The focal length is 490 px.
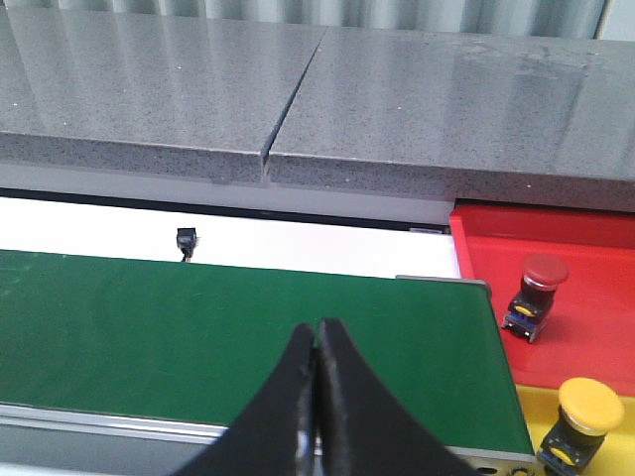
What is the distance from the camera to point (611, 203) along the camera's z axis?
53.1 cm

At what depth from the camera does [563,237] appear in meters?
0.567

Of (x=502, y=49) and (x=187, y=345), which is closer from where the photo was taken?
(x=187, y=345)

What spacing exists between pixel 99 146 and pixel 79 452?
347 millimetres

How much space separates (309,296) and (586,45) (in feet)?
2.877

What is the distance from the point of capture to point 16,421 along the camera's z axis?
311mm

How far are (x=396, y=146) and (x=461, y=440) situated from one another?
1.144 feet

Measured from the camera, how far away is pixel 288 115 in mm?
629

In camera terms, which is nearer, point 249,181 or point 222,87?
point 249,181

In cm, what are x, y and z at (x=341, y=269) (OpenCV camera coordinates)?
(2.9, 4.6, 53.0)

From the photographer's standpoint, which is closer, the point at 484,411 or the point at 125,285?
the point at 484,411

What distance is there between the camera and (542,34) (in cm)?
103.7

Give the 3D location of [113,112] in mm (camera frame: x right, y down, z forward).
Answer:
(-253, -144, 619)

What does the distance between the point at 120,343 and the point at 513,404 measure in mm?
270

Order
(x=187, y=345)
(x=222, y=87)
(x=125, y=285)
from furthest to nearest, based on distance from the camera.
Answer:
(x=222, y=87) > (x=125, y=285) > (x=187, y=345)

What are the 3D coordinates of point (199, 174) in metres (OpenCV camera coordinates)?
(-0.132, -0.061, 0.564)

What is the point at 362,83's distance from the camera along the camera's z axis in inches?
29.09

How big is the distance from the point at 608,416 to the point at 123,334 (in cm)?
32.6

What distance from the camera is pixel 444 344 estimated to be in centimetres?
35.6

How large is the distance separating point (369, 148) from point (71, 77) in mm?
467

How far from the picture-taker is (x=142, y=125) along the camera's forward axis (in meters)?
0.590

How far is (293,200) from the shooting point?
23.22 inches

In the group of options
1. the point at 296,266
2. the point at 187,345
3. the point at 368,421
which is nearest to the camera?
the point at 368,421
